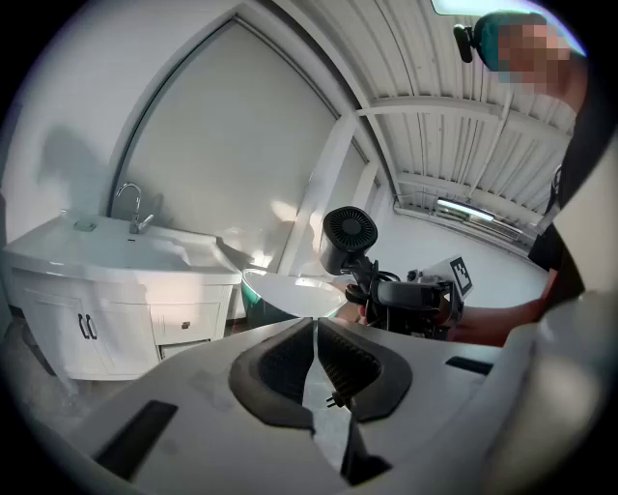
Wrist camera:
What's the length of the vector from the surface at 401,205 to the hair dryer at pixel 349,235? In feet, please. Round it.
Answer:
14 feet
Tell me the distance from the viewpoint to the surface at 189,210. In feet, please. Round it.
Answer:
3 feet
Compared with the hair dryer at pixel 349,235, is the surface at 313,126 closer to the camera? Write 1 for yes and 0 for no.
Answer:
0
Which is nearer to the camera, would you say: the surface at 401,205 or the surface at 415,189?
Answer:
The surface at 415,189
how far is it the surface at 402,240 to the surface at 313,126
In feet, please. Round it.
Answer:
11 feet
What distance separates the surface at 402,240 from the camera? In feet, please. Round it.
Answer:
11 feet
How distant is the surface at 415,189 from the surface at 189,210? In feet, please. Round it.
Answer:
13 feet
